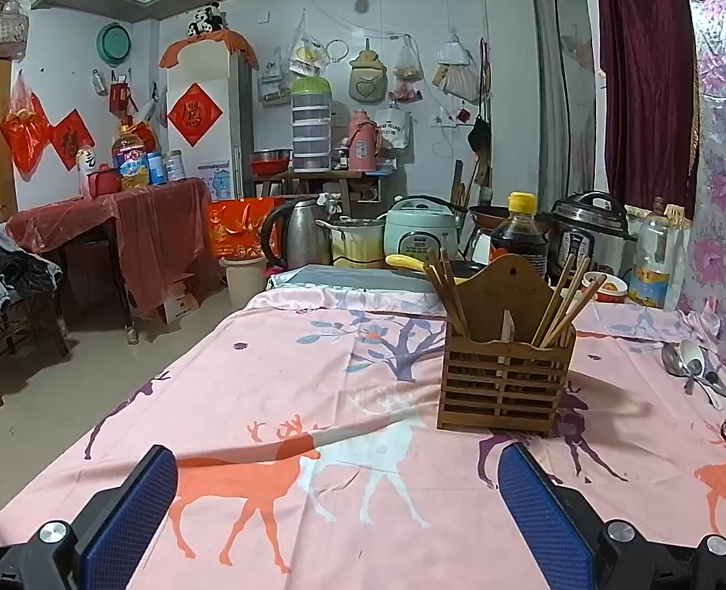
**Please tell me whether the pink deer tablecloth at (337, 576) or the surface at (495, 41) is farther from the camera. Reply in plain English.**
For the pink deer tablecloth at (337, 576) versus the surface at (495, 41), the deeper object is the surface at (495, 41).

**Find the distance between the surface at (220, 243) and the camera. Report lengths in meters. Reply in plain English.**
Seen from the camera, the surface at (220, 243) lies at a depth of 2.20 m.

**From the camera's point of view, is the surface at (560, 265) more than 0.6 m away?**
Yes

